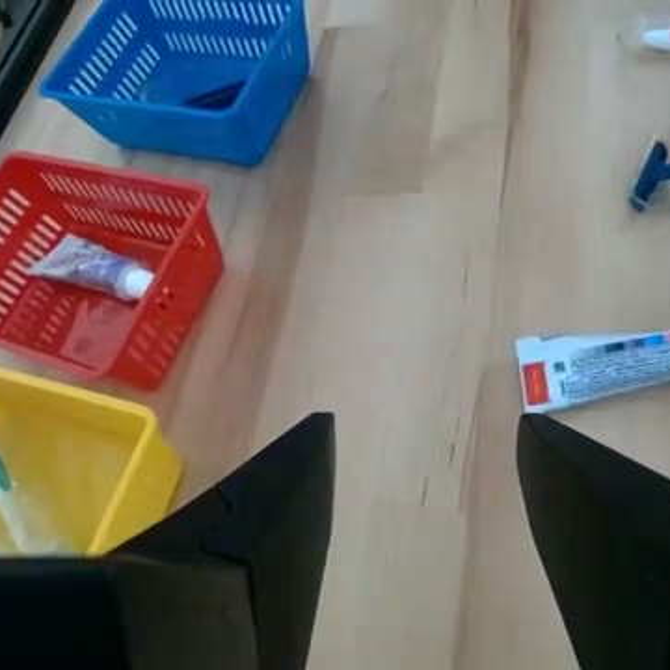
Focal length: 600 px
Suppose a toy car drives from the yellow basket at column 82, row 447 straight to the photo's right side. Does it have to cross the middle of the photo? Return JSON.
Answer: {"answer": "yes"}
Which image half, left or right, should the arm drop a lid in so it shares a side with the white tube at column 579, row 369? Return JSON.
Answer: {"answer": "right"}
